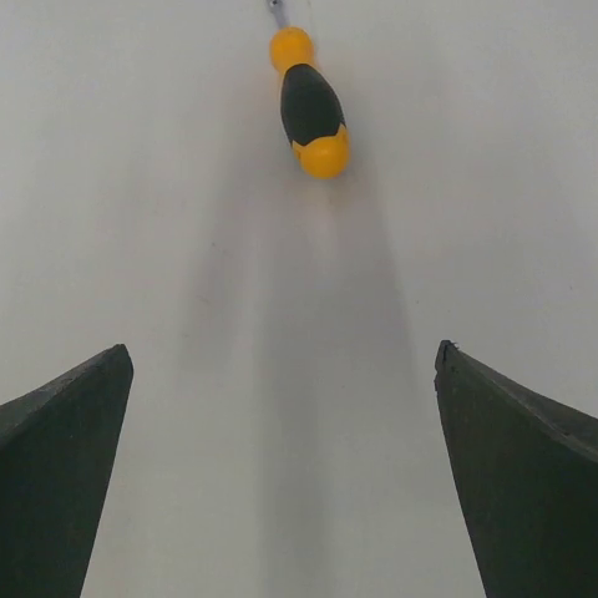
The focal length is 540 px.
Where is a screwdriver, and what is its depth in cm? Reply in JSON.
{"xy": [312, 109], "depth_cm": 26.6}
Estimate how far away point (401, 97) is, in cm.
31.1
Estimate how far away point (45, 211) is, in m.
0.293
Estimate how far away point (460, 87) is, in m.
0.311
